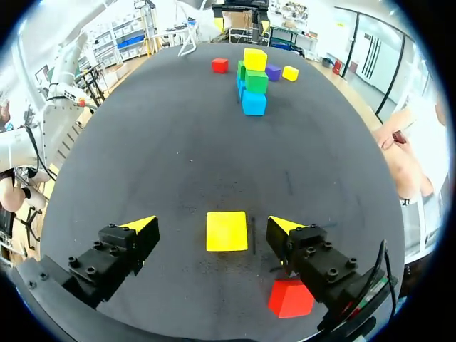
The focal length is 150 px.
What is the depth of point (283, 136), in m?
0.194
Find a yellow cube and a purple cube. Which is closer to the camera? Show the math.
Yellow cube: at (225, 227), depth: about 10.8 cm
Purple cube: at (274, 71), depth: about 27.3 cm
Compare the depths: 10.8 < 27.3
Answer: yellow cube
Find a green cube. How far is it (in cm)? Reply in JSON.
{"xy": [257, 80], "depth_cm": 18.4}
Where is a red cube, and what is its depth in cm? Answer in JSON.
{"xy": [221, 64], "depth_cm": 29.1}
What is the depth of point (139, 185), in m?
0.155
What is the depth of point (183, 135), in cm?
19.5
